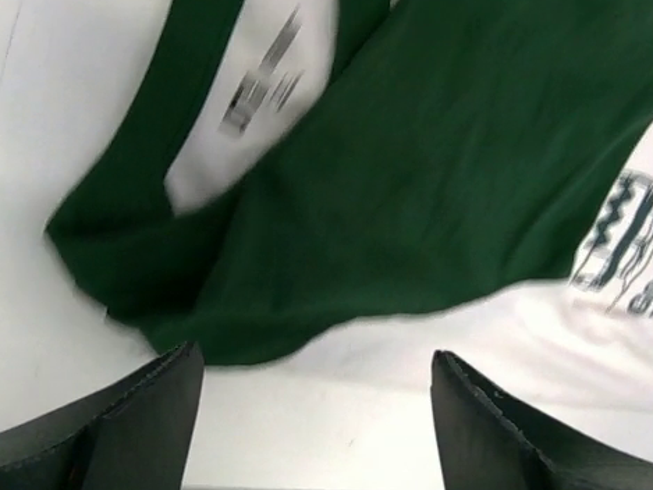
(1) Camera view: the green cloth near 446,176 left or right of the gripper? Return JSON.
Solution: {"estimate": "right"}
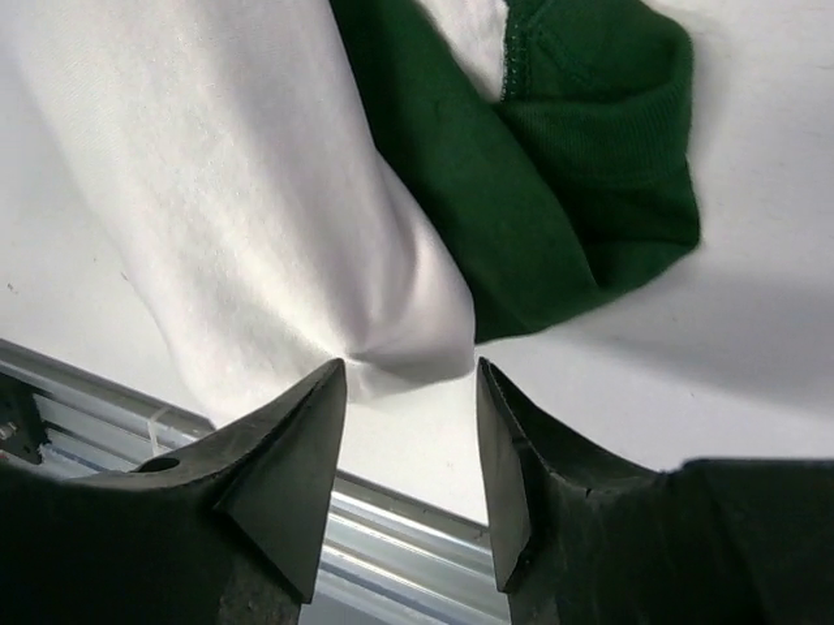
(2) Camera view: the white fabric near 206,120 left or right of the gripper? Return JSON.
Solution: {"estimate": "left"}
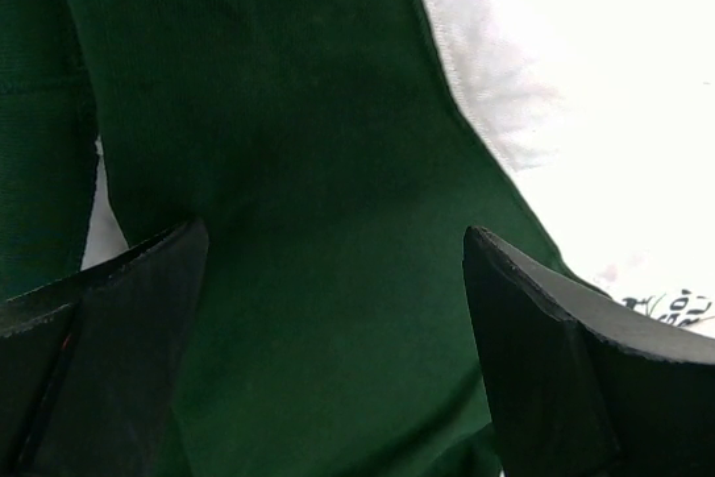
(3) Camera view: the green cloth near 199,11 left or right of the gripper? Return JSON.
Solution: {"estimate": "left"}
